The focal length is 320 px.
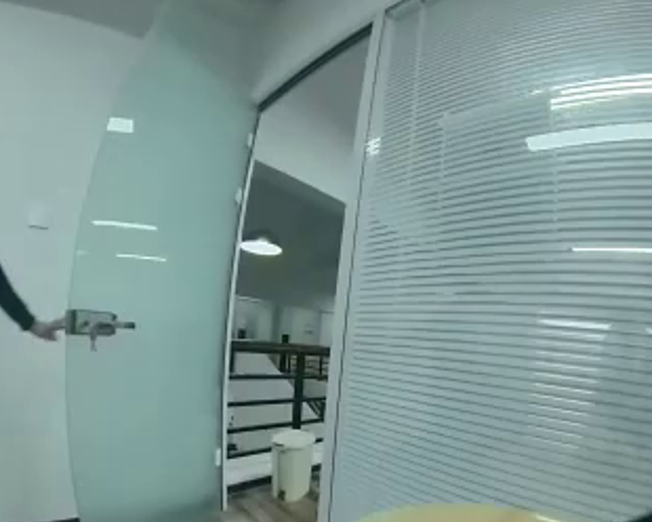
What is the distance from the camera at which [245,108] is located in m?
1.865

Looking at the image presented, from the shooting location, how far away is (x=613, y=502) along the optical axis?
0.330m

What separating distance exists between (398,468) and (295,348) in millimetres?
1455

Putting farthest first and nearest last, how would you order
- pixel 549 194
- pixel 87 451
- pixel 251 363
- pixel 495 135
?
pixel 251 363 → pixel 87 451 → pixel 495 135 → pixel 549 194

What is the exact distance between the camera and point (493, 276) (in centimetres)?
67.2

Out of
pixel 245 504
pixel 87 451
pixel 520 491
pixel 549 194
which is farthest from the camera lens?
pixel 245 504

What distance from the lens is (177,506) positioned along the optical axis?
1277mm

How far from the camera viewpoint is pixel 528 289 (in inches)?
23.79

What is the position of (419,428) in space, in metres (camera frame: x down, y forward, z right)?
(0.402, 0.678, 0.229)

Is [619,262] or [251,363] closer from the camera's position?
[619,262]

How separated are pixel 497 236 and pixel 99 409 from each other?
165.8cm

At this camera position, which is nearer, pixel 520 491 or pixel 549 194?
pixel 520 491

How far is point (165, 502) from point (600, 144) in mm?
2173

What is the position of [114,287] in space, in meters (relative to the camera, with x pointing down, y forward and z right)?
(0.065, 1.343, -0.949)

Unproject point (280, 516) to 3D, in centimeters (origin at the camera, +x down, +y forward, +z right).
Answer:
(132.2, 131.7, -28.6)

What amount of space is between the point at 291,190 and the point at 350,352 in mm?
1693

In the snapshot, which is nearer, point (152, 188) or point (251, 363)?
point (152, 188)

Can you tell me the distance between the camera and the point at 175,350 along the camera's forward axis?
1.463 meters

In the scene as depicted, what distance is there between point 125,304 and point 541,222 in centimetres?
157.9

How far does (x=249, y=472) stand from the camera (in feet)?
5.489

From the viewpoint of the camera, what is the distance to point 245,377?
185.4 cm

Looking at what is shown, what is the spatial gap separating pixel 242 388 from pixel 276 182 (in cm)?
140.3

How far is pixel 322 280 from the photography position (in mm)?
2792
